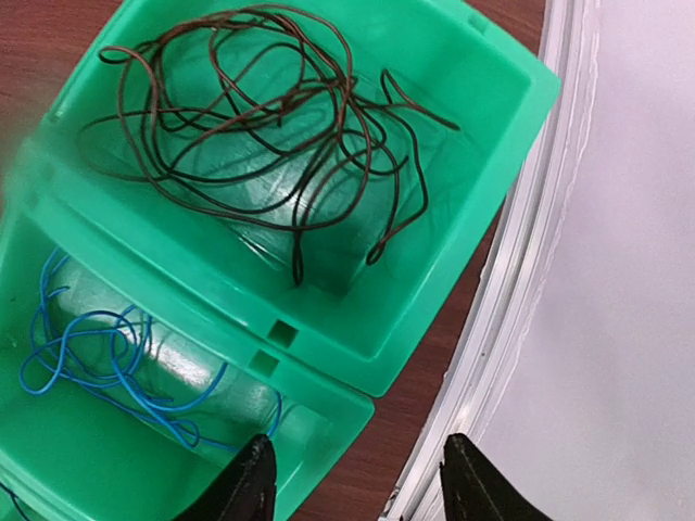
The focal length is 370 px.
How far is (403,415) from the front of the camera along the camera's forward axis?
190 millimetres

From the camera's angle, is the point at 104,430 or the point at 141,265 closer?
the point at 141,265

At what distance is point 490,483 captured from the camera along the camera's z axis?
65mm

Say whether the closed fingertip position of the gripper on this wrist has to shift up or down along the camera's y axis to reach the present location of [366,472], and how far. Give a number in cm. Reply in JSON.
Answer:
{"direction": "down", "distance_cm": 7.1}

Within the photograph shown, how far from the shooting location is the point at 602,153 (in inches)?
7.42

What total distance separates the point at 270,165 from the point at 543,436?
0.206 m

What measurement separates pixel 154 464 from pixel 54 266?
4.58 inches

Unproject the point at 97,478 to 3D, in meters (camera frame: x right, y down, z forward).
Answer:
(-0.113, 0.097, 0.115)

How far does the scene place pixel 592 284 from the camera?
0.176 m

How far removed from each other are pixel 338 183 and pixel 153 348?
0.413 ft

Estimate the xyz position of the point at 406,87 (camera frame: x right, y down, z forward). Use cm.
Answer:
(2.4, -7.5, 14.9)

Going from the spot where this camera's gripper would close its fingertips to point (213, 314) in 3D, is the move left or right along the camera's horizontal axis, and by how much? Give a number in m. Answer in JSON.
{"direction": "left", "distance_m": 0.039}

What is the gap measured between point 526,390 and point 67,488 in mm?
248

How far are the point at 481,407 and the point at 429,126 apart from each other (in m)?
0.179

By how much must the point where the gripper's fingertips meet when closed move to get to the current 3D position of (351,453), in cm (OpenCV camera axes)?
(-0.3, 5.6, 9.6)

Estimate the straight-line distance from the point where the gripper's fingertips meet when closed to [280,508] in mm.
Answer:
40

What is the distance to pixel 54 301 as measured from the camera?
157 millimetres

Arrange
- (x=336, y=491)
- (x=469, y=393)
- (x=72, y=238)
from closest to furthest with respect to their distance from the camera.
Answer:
(x=72, y=238) → (x=336, y=491) → (x=469, y=393)

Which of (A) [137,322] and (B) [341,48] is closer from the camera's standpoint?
(B) [341,48]

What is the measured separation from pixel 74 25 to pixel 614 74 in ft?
1.128

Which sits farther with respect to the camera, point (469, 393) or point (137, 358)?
point (469, 393)

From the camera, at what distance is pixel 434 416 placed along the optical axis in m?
0.202

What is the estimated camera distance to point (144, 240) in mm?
89

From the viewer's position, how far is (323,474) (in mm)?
102

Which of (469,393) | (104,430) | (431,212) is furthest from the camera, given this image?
(469,393)

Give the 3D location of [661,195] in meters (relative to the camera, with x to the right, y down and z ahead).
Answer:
(0.154, -0.031, 0.137)

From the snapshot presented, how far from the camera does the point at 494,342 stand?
0.710 feet
